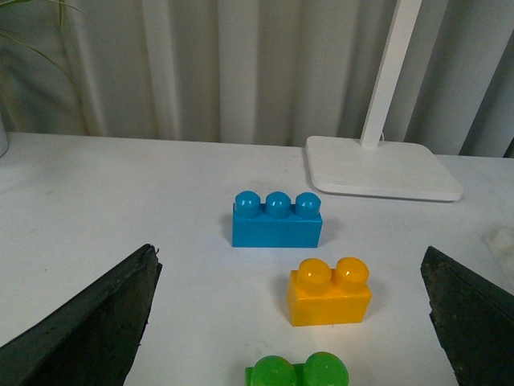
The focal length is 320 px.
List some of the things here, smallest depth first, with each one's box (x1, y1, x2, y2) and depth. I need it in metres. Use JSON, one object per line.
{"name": "orange toy block", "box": [287, 257, 372, 326], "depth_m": 0.257}
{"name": "blue toy block", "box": [232, 191, 323, 248], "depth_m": 0.336}
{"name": "white lamp", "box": [306, 0, 463, 202], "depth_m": 0.496}
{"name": "gray curtain", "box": [0, 0, 514, 157], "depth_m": 0.601}

